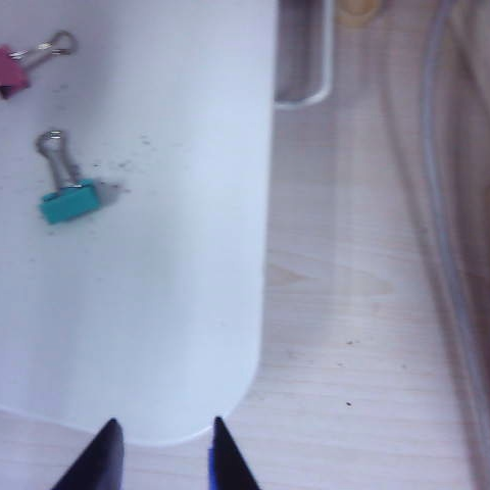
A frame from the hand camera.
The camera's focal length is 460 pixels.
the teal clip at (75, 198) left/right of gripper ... left
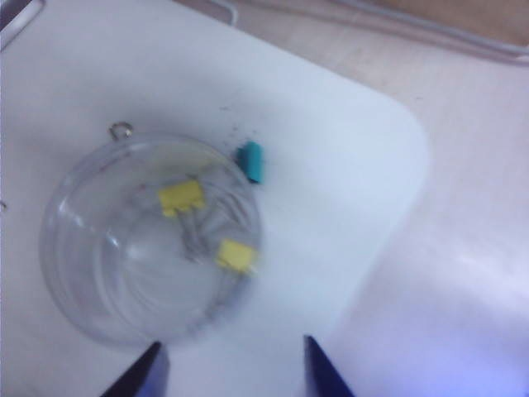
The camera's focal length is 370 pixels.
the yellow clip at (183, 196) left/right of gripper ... left
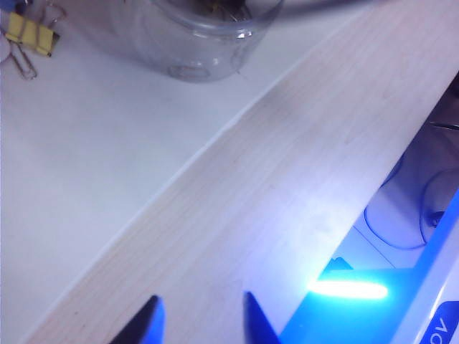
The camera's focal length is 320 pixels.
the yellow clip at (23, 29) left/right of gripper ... left
